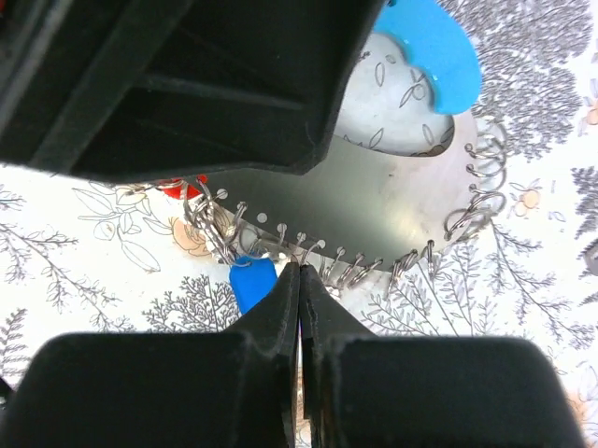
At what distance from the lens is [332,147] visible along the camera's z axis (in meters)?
0.161

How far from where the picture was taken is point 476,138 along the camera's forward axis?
7.04 inches

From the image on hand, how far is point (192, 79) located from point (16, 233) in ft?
0.470

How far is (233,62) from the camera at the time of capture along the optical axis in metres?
0.065

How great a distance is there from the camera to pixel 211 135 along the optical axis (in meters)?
0.084

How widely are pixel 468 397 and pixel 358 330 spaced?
52mm

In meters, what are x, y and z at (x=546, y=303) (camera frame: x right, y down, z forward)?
(0.141, 0.044, 0.209)

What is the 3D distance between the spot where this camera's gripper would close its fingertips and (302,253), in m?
0.023

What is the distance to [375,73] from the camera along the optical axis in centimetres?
16.3

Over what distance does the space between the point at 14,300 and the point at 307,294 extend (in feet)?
0.454

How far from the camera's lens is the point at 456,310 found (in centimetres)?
19.9

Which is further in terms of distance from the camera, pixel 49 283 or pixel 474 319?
pixel 474 319

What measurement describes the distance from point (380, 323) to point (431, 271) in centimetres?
3.8

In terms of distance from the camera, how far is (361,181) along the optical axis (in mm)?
166

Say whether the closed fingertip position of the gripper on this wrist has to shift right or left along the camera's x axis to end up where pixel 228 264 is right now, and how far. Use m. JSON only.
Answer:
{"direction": "left", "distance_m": 0.034}

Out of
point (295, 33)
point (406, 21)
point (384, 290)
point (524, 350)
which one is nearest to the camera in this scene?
point (524, 350)

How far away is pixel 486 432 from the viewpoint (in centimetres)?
2.9

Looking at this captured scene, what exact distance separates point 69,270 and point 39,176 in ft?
0.137

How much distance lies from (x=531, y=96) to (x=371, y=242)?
0.352 ft

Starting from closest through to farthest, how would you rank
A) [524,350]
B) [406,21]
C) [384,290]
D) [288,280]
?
[524,350], [288,280], [406,21], [384,290]

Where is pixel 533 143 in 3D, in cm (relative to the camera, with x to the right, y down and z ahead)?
(11.8, -4.3, 18.5)

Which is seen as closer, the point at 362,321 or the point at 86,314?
the point at 86,314

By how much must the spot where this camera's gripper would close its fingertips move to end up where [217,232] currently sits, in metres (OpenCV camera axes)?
(-0.037, -0.017, 0.013)

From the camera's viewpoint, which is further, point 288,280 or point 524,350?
point 288,280

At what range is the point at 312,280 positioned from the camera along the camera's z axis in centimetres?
12.3

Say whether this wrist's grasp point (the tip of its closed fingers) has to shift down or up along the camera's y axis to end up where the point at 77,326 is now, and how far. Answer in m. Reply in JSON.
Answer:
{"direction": "down", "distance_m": 0.026}

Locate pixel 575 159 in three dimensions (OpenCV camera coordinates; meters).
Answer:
(0.144, -0.037, 0.191)
